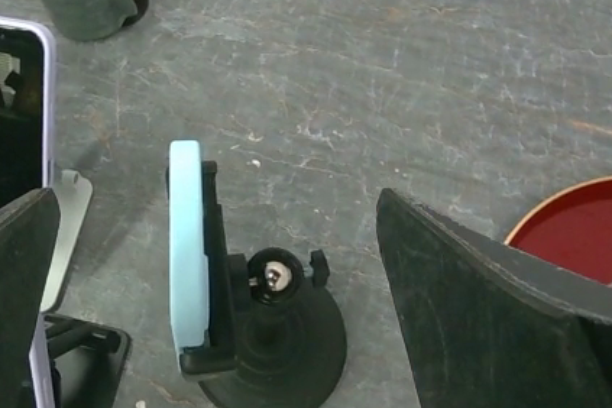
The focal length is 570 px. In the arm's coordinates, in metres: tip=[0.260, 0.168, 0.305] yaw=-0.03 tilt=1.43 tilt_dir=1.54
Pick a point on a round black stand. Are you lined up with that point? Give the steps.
Round black stand: pixel (277, 362)
Going straight down, the gripper lands at: (227, 301)
Offset right in the image ≈ 0.029 m
Offset up in the image ≈ 0.005 m (measured parallel to the ground, though from here the point appears below the landing spot)
Image right, in the arm's axes = (cos(yaw), sin(yaw)) = (cos(-0.03), sin(-0.03)) = (1.000, -0.030)
Image up, in the arm's axes = (-sin(yaw), cos(yaw)) = (0.030, 1.000)
Move = offset right * image right + offset up * image up = 0.029 * (1.000, -0.030) + 0.005 * (0.030, 1.000) = (0.029, 0.004) m
New position = tip + move = (0.260, 0.168) + (0.029, 0.004) = (0.289, 0.172) m
Distance to move = sqrt(0.029^2 + 0.004^2) = 0.029 m
Lined up (within 0.02 m)? 0.029 >= 0.02, so no
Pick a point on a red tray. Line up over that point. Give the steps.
Red tray: pixel (602, 232)
Going straight down, the gripper lands at: (227, 301)
Offset right in the image ≈ 0.288 m
Offset up in the image ≈ 0.096 m
Image right, in the arm's axes = (cos(yaw), sin(yaw)) = (cos(-0.03), sin(-0.03)) = (1.000, -0.030)
Image up, in the arm's axes = (-sin(yaw), cos(yaw)) = (0.030, 1.000)
Move = offset right * image right + offset up * image up = 0.288 * (1.000, -0.030) + 0.096 * (0.030, 1.000) = (0.291, 0.087) m
New position = tip + move = (0.260, 0.168) + (0.291, 0.087) = (0.551, 0.255) m
Distance to move = sqrt(0.291^2 + 0.087^2) = 0.304 m
Lined up before the move (within 0.02 m)? 0.304 >= 0.02, so no
